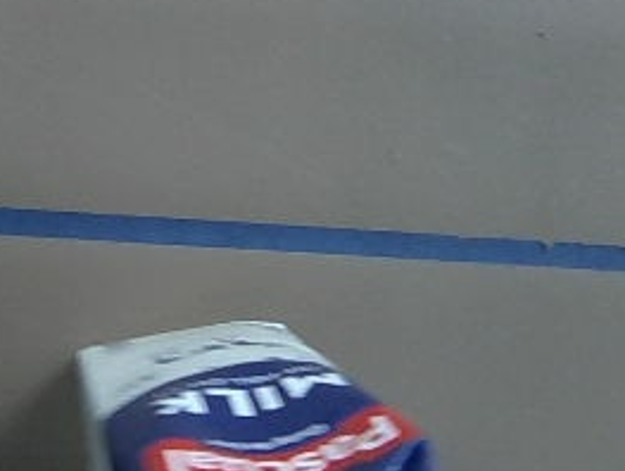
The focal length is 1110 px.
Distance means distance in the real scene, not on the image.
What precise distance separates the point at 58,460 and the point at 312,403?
160 millimetres

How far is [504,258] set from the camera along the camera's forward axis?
424mm

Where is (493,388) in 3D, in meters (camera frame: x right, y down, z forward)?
(0.065, 0.055, 0.427)

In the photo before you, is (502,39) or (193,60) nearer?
(193,60)

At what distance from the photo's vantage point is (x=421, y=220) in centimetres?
41.5

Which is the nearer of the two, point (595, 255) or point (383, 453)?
point (383, 453)

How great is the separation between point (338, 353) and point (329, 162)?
6.9cm

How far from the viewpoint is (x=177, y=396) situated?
0.881 ft

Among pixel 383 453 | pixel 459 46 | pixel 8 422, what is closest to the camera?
pixel 383 453

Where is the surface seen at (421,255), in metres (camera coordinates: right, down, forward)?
(0.039, 0.007, 0.416)

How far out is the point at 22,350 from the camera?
1.257 ft

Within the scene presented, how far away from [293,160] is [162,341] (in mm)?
86

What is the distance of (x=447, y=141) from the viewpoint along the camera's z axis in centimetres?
41.6

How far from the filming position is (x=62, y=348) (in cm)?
38.7

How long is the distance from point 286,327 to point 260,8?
0.12 metres

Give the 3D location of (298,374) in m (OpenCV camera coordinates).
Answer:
(-0.004, 0.034, 0.277)

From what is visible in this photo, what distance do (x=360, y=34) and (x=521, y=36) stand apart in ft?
0.20

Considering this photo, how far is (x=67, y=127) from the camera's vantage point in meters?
0.38

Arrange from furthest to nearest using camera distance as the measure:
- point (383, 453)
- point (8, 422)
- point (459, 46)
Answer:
1. point (459, 46)
2. point (8, 422)
3. point (383, 453)

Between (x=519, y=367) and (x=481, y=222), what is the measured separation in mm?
55

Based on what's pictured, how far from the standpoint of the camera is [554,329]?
1.414 feet

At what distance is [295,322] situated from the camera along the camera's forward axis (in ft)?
1.33
